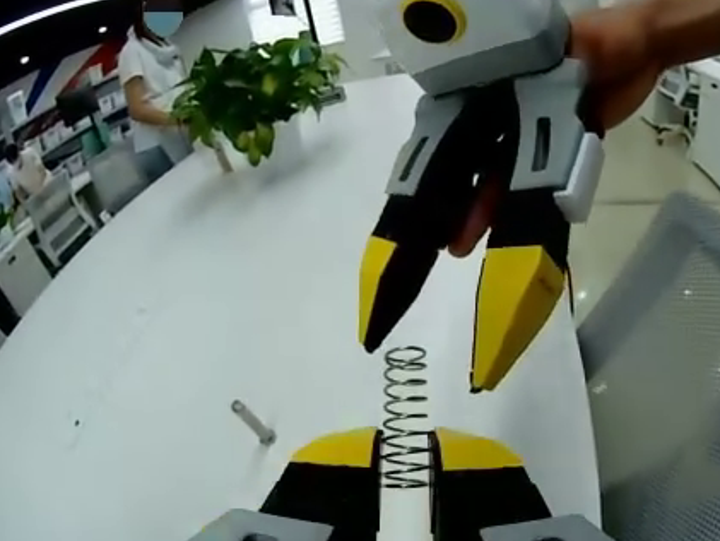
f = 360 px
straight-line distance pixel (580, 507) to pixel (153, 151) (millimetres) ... 1643
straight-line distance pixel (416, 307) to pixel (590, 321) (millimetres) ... 181
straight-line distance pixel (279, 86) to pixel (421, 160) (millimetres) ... 609
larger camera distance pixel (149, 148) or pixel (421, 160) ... pixel (149, 148)
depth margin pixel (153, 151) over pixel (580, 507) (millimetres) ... 1102
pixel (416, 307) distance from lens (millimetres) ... 379
